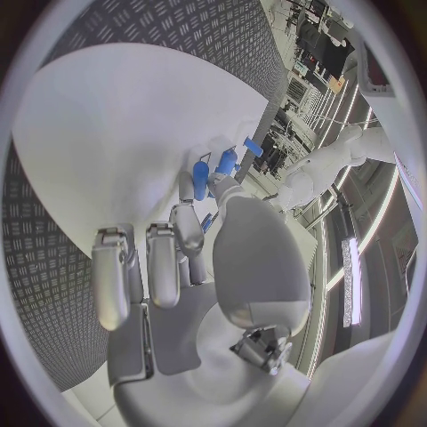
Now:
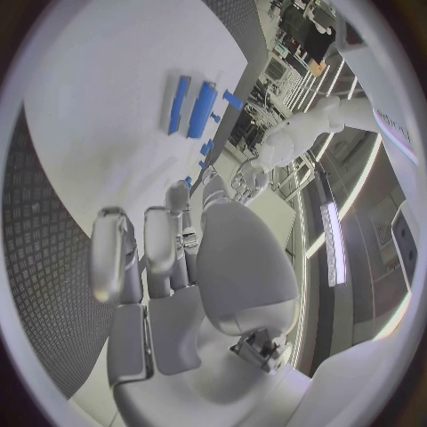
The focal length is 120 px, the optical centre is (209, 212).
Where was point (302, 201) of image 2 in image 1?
[326, 228]
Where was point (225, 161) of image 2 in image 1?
[248, 186]
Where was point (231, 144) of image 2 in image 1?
[254, 169]
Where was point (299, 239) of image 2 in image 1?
[320, 268]
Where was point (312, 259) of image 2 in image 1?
[332, 292]
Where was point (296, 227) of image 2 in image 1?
[318, 255]
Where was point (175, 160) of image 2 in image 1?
[197, 210]
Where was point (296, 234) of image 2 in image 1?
[318, 264]
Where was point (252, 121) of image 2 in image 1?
[274, 145]
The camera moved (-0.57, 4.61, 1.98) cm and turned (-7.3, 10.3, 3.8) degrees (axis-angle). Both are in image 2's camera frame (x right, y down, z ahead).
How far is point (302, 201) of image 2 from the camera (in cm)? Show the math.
Same point in image 1: (326, 228)
Lens distortion: too large to triangulate
Depth by eye ≈ 208.5 cm
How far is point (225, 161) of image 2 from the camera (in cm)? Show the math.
Same point in image 1: (248, 186)
Lens distortion: too large to triangulate
Depth by eye ≈ 128.2 cm
